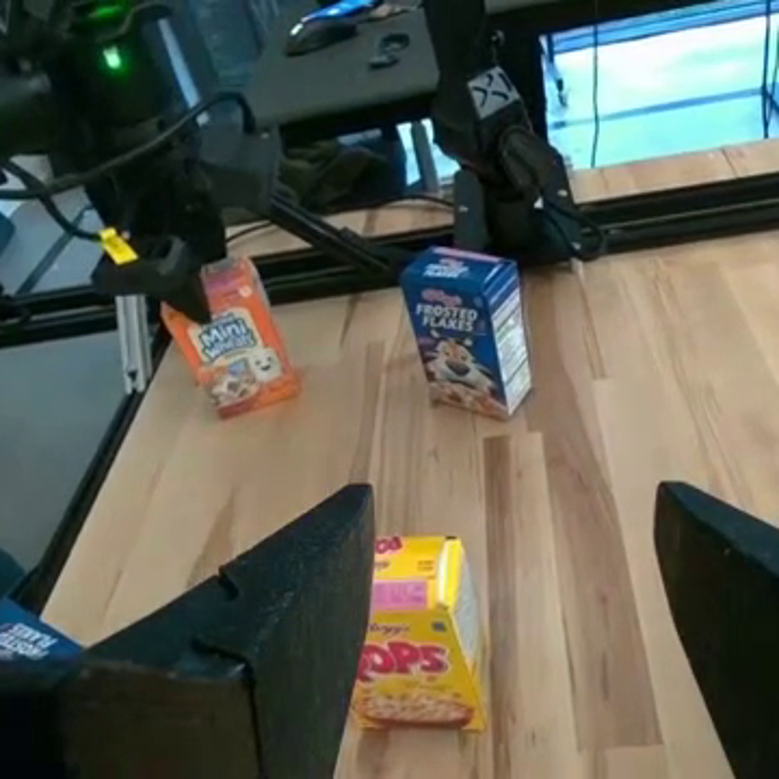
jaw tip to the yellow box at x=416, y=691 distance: 0.279 m
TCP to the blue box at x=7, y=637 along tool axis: 0.168 m
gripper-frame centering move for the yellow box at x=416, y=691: left 0.032 m and down 0.210 m
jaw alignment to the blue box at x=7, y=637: left 0.222 m and down 0.167 m
